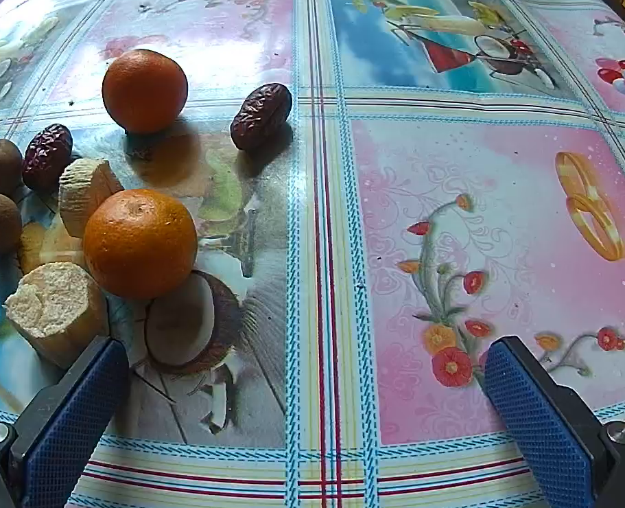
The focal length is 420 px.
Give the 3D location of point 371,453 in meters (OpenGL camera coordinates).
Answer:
(0.016, -0.052, -0.102)

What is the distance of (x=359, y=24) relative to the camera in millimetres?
209

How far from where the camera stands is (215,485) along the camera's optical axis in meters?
0.097

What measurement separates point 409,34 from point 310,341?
177 millimetres

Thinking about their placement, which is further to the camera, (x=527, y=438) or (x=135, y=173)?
(x=135, y=173)

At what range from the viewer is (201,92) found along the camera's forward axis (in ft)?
0.577

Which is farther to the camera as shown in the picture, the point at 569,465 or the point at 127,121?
the point at 127,121

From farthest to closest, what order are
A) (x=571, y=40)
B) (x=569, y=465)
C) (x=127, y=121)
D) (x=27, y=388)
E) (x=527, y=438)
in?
1. (x=571, y=40)
2. (x=127, y=121)
3. (x=27, y=388)
4. (x=527, y=438)
5. (x=569, y=465)

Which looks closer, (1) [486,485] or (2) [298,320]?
(1) [486,485]

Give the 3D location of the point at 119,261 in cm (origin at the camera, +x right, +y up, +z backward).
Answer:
(-5.2, -0.3, -10.6)

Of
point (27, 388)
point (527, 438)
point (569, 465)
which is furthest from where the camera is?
point (27, 388)

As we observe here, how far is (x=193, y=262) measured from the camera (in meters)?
0.119

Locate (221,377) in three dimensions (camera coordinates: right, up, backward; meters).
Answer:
(-0.025, -0.035, -0.113)

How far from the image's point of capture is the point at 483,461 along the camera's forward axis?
0.099m

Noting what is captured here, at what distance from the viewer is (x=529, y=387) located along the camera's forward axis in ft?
0.284

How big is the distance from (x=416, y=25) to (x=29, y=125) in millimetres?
216

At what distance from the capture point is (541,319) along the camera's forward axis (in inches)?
4.78

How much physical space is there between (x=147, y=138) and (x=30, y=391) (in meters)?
0.109

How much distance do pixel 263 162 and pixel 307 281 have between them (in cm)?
5.2

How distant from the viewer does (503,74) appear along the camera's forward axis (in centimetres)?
18.9

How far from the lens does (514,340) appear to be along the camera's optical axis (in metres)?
0.105

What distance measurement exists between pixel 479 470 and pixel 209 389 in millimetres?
78

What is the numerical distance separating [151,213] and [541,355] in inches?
4.83
